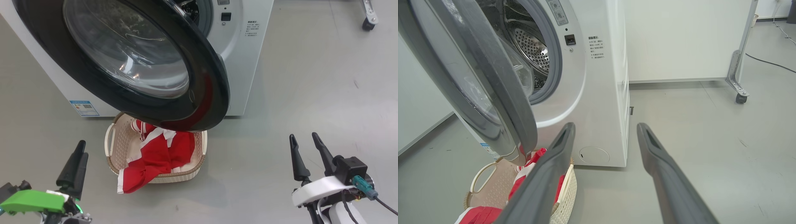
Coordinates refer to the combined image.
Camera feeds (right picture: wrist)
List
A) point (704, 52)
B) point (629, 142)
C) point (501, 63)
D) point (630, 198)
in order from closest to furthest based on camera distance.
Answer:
point (501, 63)
point (630, 198)
point (629, 142)
point (704, 52)

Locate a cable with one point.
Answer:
[774,63]

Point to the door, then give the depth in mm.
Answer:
(490,78), 176 mm

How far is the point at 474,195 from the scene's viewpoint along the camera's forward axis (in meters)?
0.43

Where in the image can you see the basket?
(564, 194)

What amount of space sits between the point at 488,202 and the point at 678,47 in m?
1.06

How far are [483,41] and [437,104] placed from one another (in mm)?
1257

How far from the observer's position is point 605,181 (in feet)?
1.84

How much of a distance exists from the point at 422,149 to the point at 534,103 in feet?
3.30

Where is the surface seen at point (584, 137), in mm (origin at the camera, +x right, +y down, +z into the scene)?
(-43, 83, 506)

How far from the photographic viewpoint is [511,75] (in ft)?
0.63

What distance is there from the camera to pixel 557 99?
0.46 meters

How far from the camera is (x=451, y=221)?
20.06 inches

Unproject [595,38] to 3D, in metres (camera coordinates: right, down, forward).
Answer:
(-0.005, -0.149, 0.333)

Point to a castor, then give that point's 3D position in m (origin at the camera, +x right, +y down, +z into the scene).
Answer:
(740,96), at (0.729, -0.079, 0.783)

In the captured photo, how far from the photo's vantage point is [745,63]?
3.866 feet

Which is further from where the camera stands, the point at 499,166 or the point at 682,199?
the point at 499,166

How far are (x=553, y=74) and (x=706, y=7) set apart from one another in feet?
2.57

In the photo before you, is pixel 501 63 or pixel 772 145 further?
pixel 772 145

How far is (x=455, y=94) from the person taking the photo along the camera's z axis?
0.45 m

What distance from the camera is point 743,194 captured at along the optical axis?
0.44 meters
